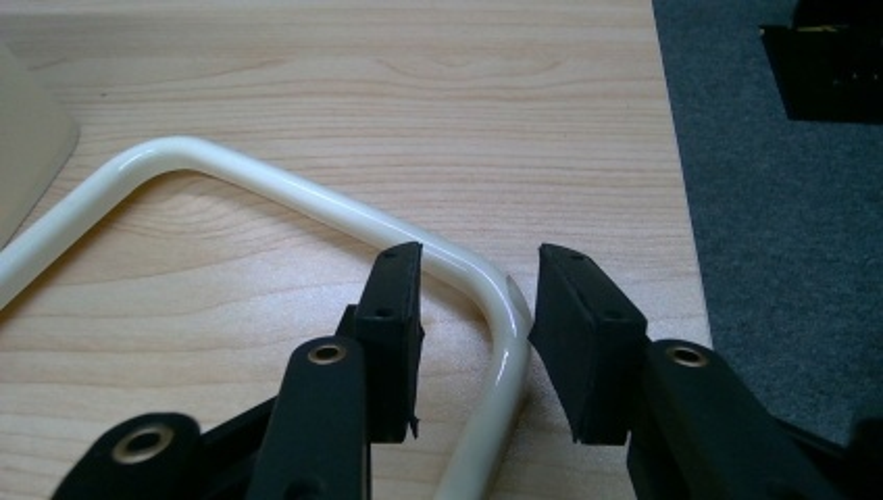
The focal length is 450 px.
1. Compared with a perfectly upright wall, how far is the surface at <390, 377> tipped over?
47 deg
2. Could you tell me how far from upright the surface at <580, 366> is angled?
14 deg
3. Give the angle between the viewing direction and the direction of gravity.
31 deg
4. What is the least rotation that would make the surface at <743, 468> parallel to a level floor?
34 deg
